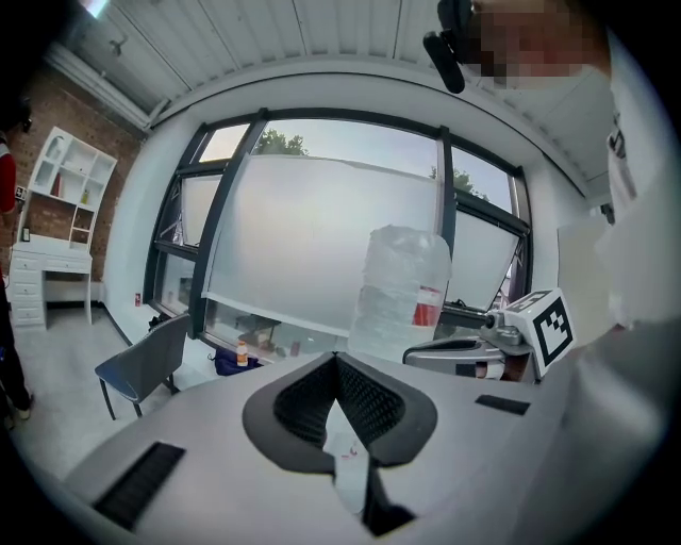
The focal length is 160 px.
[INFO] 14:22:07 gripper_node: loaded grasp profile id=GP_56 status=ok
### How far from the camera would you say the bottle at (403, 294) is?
~14.8 in

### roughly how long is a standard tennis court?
A standard tennis court is about 23.8 metres (78 feet) long.

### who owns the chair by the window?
The photo can't tell me who owns the chair.

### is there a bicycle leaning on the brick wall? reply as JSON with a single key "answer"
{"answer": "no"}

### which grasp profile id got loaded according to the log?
GP_56

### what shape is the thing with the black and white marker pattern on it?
It's shaped like a cube.

